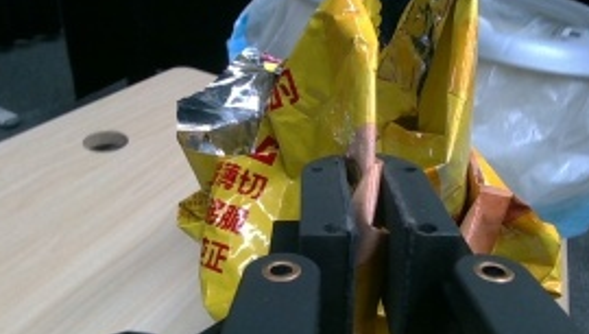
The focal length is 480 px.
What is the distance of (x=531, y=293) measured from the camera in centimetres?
6.4

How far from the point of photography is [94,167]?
0.518m

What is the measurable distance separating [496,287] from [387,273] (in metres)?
0.025

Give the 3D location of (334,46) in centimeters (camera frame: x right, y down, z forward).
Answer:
(1.0, -2.8, 11.1)

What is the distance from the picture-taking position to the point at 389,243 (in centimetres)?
8.8

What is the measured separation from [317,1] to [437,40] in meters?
0.148

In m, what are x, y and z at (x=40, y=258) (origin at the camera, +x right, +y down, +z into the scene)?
(-0.209, 0.075, 0.399)

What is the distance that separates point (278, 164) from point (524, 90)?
0.436 ft

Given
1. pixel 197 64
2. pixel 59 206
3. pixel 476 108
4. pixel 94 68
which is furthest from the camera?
pixel 197 64

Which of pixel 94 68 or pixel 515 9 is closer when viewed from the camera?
pixel 515 9

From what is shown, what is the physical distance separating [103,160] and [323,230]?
19.71 inches

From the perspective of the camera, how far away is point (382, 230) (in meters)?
0.090

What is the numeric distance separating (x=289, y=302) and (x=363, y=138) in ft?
0.141

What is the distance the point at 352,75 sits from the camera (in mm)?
100

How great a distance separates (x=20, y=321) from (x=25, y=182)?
18.2 centimetres

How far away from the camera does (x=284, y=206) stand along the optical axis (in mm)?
128

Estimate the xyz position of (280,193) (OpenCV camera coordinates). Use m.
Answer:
(-0.004, 0.007, 0.130)

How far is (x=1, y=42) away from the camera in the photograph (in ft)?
7.750

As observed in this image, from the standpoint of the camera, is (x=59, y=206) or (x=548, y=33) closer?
(x=548, y=33)

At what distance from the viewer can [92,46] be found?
1654mm

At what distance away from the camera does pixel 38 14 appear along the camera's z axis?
246.7 centimetres

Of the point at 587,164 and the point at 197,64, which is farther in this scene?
the point at 197,64

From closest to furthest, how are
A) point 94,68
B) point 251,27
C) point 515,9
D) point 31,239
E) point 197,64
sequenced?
point 251,27
point 515,9
point 31,239
point 94,68
point 197,64
